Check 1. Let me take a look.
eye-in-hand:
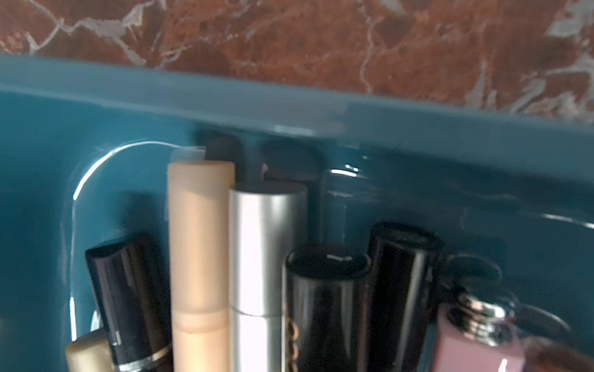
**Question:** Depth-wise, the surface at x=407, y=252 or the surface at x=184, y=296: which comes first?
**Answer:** the surface at x=407, y=252

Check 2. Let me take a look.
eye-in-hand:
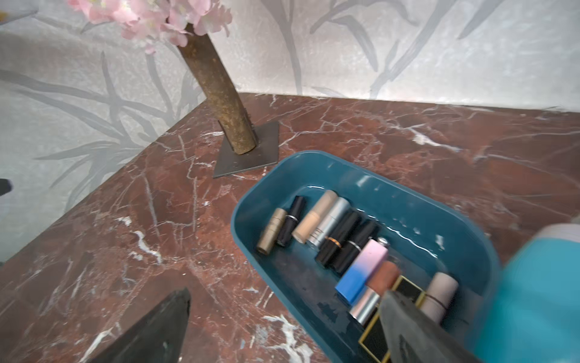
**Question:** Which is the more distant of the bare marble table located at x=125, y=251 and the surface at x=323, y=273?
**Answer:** the bare marble table located at x=125, y=251

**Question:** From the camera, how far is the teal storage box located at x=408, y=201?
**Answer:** approx. 22.1 centimeters

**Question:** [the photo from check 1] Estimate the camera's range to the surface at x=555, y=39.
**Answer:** approx. 9.2 centimeters

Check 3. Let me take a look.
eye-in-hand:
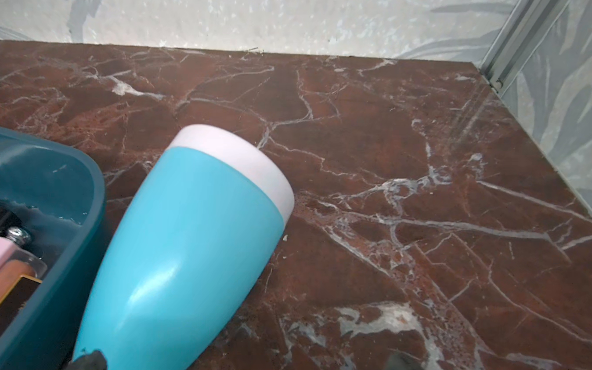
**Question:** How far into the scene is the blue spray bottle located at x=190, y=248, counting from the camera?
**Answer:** approx. 12.7 centimeters

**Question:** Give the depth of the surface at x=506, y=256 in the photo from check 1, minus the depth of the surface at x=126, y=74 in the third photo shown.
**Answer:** -24.2 centimeters

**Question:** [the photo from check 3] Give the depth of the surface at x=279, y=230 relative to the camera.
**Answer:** approx. 15.8 centimeters

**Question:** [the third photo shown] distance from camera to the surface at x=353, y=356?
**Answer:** approx. 18.2 centimeters

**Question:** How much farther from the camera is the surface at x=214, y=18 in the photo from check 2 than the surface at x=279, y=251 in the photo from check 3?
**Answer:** 4.6 centimeters

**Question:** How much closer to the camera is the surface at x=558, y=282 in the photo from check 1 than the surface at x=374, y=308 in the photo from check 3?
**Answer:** 10.7 centimeters

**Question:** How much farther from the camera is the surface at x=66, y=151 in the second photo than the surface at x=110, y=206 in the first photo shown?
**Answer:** 39.3 centimeters

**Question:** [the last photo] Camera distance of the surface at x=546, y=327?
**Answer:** approx. 21.8 centimeters

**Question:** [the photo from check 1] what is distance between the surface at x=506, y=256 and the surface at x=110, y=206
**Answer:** approx. 13.4 centimeters

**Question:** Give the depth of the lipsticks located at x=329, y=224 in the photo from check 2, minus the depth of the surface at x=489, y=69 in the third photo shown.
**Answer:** -21.0 centimeters

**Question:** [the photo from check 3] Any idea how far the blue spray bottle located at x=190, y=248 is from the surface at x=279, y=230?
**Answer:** approx. 4.9 centimeters

